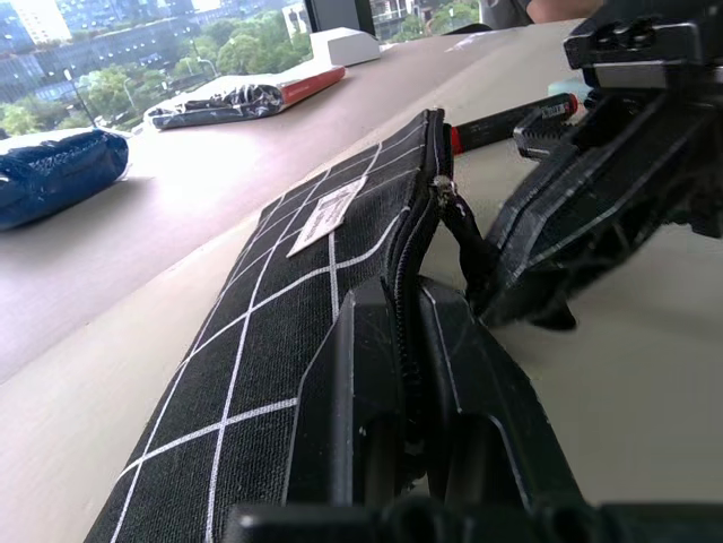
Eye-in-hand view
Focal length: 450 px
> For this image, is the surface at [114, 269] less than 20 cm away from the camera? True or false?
False.
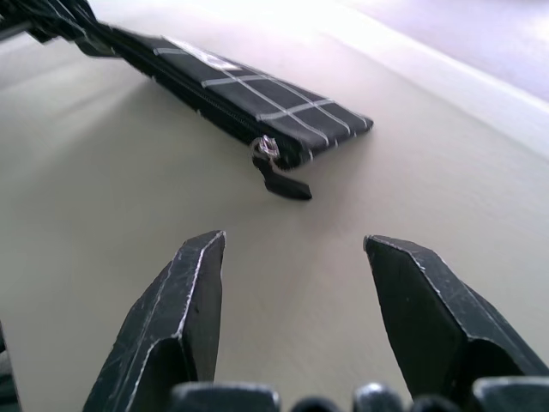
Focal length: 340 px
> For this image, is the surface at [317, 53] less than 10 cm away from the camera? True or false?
False.
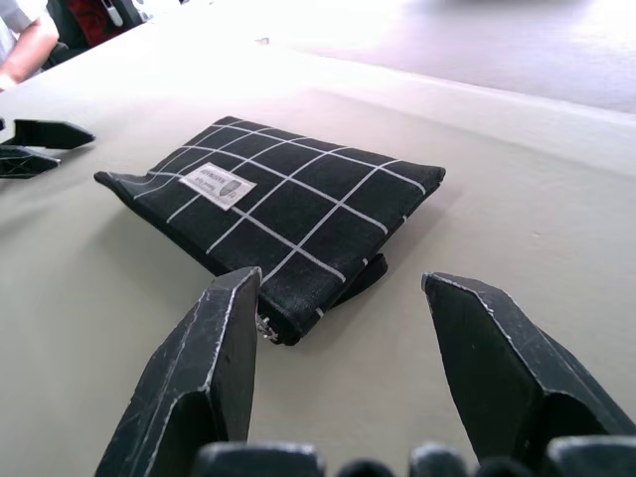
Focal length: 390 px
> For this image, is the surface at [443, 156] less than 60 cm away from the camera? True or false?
True.
